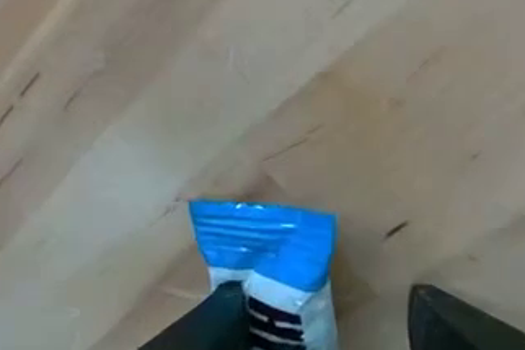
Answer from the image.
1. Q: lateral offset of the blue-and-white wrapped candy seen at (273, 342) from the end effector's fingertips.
1.1 cm left to line up with the blue-and-white wrapped candy seen at (273, 342).
